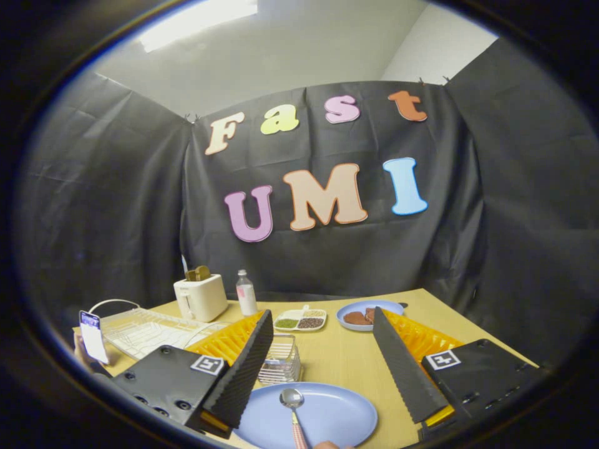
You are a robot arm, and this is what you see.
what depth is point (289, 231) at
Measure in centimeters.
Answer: ~98.2 cm
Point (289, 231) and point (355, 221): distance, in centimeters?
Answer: ~31.7 cm
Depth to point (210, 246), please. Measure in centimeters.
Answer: ~106.3 cm
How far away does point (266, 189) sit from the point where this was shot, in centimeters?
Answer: ~103.1 cm
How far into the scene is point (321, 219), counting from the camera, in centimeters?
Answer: ~94.0 cm
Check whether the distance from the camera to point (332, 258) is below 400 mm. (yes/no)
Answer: no
